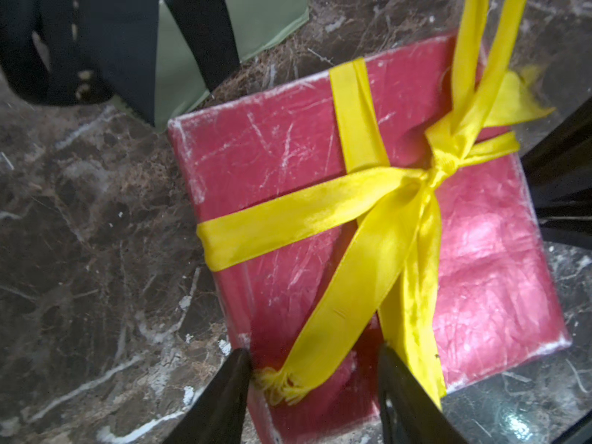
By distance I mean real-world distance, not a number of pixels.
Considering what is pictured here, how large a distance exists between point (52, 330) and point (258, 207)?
18.6 cm

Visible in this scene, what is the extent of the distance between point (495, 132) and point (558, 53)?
156mm

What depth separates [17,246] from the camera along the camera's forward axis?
178mm

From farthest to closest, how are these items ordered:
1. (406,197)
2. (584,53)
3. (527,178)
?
(584,53)
(527,178)
(406,197)

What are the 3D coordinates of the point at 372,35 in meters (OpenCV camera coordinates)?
(0.053, -0.122, 0.170)

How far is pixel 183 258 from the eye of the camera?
0.572 feet

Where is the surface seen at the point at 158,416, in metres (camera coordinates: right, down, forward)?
(-0.093, 0.124, 0.175)

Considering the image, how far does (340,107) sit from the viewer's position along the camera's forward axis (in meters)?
0.094

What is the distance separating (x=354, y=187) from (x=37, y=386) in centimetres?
24.2

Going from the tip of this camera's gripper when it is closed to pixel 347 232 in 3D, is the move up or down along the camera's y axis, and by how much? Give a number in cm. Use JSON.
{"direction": "up", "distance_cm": 4.7}

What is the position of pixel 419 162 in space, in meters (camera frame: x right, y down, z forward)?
(0.047, -0.021, 0.091)

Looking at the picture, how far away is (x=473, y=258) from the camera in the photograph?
0.092 meters

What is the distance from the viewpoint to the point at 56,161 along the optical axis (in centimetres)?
17.7

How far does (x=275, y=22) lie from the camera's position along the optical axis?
0.151 metres

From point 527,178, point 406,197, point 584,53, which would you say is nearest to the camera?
point 406,197

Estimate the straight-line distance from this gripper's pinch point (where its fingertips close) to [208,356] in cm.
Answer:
10.9

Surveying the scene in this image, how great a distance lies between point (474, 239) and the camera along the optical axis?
3.61 inches

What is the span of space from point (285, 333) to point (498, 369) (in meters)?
0.083

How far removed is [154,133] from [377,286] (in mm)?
171

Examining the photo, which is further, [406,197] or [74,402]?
[74,402]

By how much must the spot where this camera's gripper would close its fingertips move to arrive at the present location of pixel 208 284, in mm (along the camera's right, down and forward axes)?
(-66, -11, 79)

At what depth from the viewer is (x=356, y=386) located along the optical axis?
0.091 meters

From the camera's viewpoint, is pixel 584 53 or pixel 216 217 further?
pixel 584 53

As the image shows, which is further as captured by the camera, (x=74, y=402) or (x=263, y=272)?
(x=74, y=402)

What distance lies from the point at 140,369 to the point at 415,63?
0.229 metres

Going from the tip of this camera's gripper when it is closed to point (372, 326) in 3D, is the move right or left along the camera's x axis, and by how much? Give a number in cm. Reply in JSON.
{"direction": "right", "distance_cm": 2.2}

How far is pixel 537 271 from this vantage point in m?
0.091
